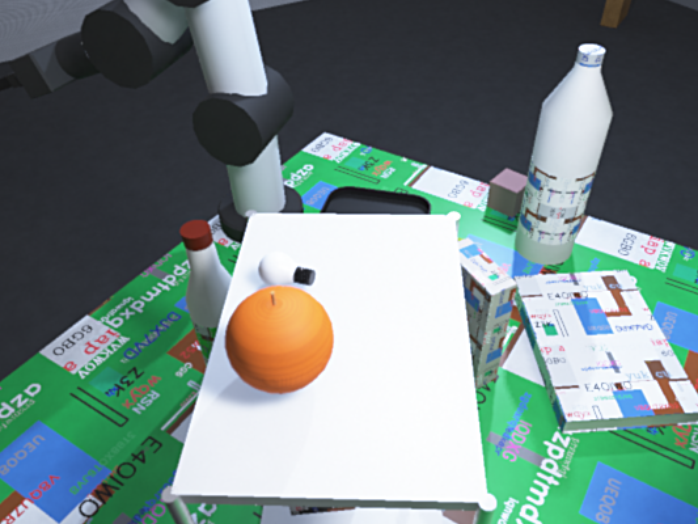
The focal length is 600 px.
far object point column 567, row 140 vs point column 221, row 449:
Point column 567, row 140
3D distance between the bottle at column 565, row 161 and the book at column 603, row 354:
25.3 centimetres
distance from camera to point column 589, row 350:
73.6 centimetres
